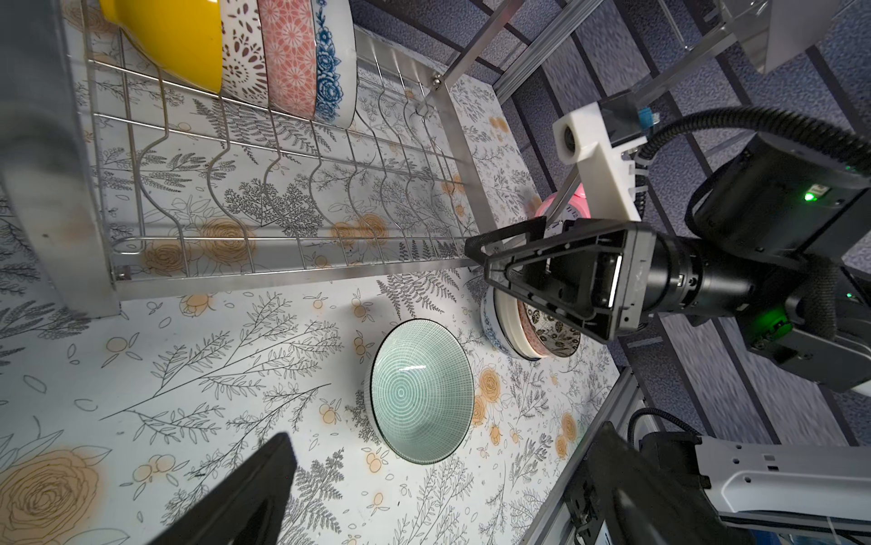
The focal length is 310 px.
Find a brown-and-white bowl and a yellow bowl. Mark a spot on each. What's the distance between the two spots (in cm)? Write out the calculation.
Brown-and-white bowl: at (242, 52), depth ≈ 22.0 cm
Yellow bowl: at (175, 42), depth ≈ 20.5 cm
Difference in the image plane ≈ 3.5 cm
Depth difference = 22.0 - 20.5 = 1.5 cm
Straight-line distance = sqrt(difference in the image plane^2 + depth difference^2) = sqrt(3.5^2 + 1.5^2) = 3.8 cm
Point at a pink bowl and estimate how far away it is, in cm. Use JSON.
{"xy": [287, 57], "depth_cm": 23.7}
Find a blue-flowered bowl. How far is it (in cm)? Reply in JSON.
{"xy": [329, 70], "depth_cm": 26.0}
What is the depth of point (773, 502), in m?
0.32
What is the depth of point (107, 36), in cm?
25.4
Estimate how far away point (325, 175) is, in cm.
34.8
